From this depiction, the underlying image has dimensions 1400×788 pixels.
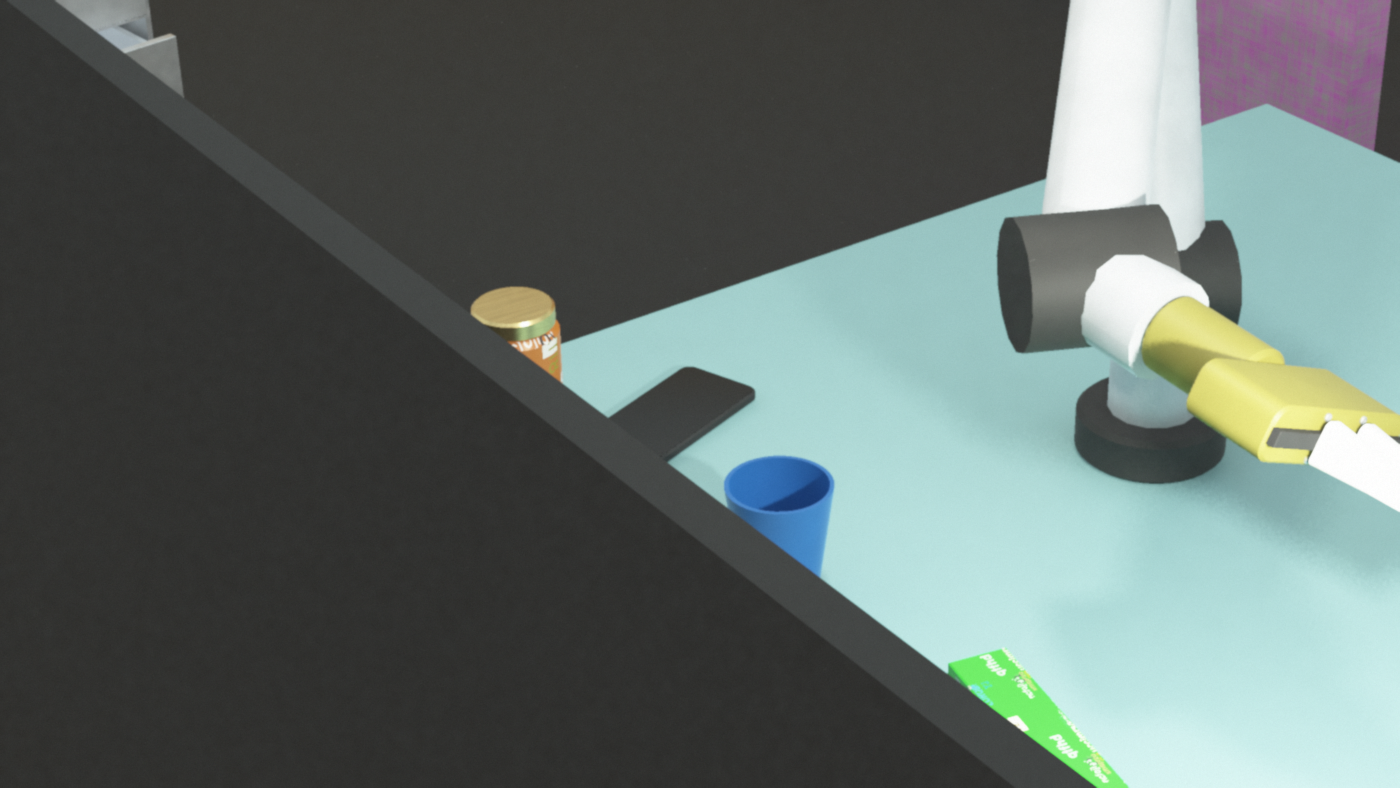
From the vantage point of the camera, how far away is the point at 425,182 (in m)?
4.195

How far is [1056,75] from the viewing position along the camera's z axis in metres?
4.506

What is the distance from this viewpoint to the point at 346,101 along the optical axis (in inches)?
176.29

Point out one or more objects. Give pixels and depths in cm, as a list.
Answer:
- phone [682,410]: 197.8 cm

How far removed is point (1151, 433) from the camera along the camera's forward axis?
1882 mm

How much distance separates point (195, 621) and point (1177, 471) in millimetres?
768

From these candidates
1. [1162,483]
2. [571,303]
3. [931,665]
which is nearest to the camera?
[931,665]

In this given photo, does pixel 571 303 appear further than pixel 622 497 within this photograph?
Yes

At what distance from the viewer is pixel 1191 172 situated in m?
1.828

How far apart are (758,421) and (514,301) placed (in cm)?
21.7

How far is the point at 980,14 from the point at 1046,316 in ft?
10.752

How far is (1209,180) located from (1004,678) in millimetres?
901

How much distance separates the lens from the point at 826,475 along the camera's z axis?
1.750 metres

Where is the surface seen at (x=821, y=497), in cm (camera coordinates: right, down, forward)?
(8.1, 6.9, 176.0)

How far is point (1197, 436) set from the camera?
1.878 meters

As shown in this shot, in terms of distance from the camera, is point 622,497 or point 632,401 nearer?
point 622,497

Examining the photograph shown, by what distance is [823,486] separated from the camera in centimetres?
175.6

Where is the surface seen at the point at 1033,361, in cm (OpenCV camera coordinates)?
(25.7, -2.5, 204.7)
